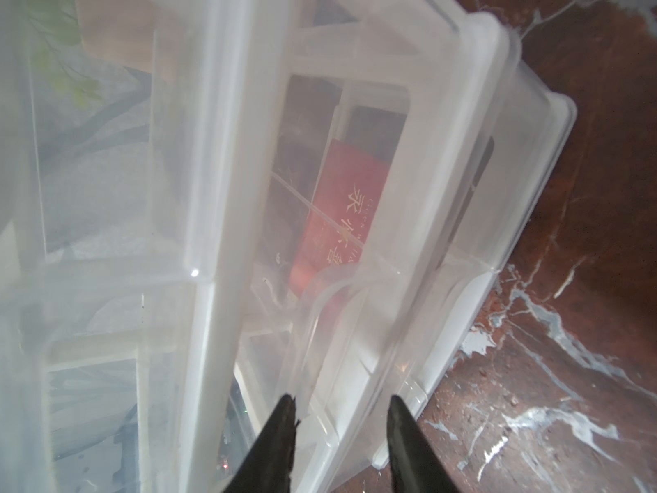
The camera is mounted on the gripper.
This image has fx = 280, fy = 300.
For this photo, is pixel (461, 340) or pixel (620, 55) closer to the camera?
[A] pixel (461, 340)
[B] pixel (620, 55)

B

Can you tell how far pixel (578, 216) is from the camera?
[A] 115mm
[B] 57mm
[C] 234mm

A

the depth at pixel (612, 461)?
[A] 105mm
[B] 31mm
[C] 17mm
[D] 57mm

A

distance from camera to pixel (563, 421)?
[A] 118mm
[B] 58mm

A

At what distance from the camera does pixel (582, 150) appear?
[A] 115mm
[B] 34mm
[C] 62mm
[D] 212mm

A

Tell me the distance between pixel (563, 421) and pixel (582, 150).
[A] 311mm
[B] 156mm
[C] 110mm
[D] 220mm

C

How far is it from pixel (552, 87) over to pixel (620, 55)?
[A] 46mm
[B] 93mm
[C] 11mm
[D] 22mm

D

